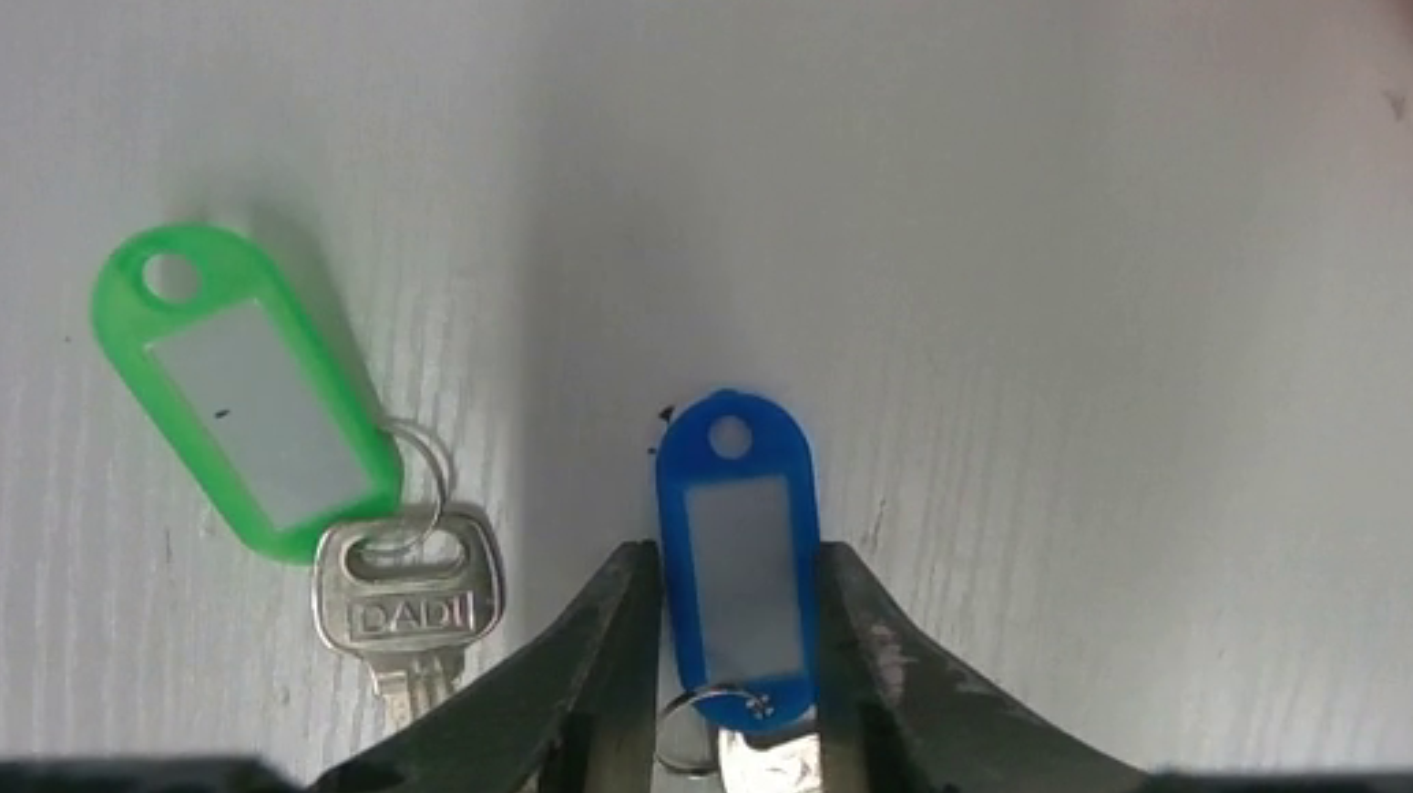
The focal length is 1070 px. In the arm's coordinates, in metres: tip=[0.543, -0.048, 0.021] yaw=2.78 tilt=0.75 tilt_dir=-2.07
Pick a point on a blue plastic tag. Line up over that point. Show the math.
Blue plastic tag: pixel (736, 458)
Spot straight below the gripper: (732, 559)
Offset right in the image ≈ 0.001 m
Offset up in the image ≈ 0.014 m
Image right, in the arm's axes = (cos(yaw), sin(yaw)) = (cos(2.78), sin(2.78)) = (-0.935, 0.354)
Image up, in the arm's axes = (-sin(yaw), cos(yaw)) = (-0.354, -0.935)
Move = offset right × image right + offset up × image up = 0.001 × (-0.935, 0.354) + 0.014 × (-0.354, -0.935) = (-0.006, -0.013) m
New position = tip + move = (0.543, -0.048) + (-0.006, -0.013) = (0.537, -0.061) m
Length of the move = √((-0.006)² + (-0.013)²) = 0.014 m
Already lined up (within 0.02 m)? 0.014 < 0.02, so yes
